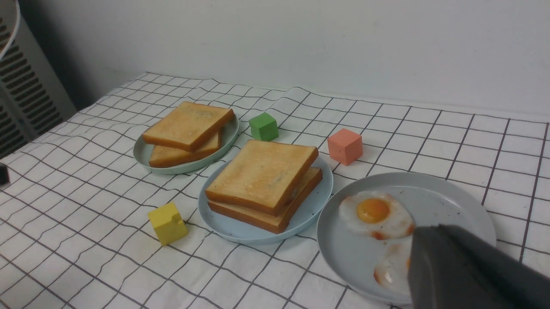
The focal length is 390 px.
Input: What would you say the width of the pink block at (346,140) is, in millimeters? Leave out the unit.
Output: 55
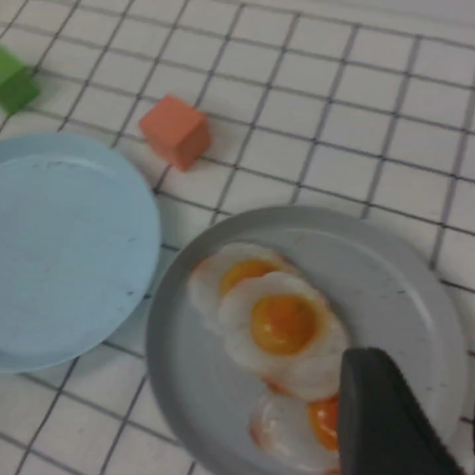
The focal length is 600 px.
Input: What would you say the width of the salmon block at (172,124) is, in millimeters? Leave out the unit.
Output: 49
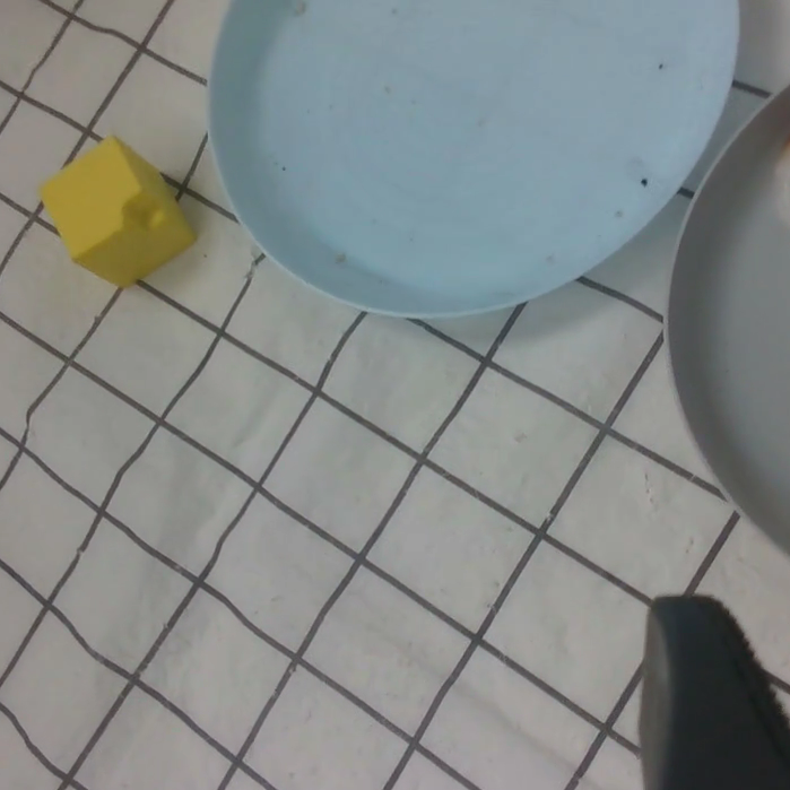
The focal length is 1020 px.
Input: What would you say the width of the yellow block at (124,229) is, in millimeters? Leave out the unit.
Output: 44
